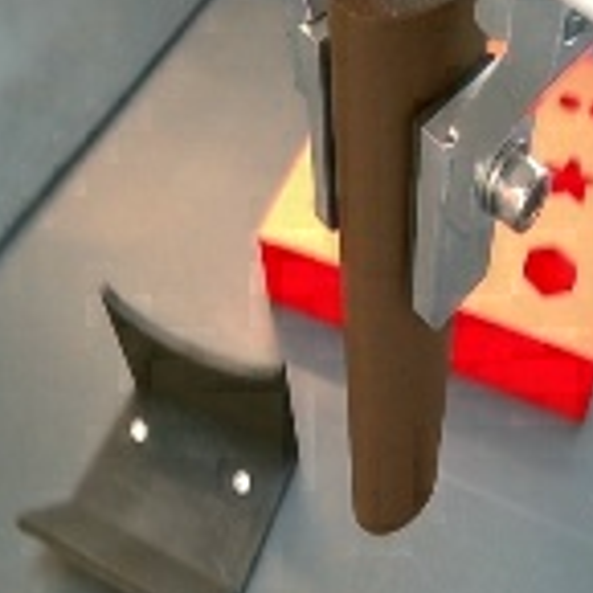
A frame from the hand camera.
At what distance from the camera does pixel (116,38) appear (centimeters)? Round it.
63 centimeters
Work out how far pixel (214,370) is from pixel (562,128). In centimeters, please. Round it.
29 centimeters
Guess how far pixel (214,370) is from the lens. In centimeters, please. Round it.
38 centimeters
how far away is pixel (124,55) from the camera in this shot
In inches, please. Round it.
25 inches
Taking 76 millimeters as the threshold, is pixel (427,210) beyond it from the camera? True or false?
True
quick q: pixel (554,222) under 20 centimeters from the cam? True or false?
False
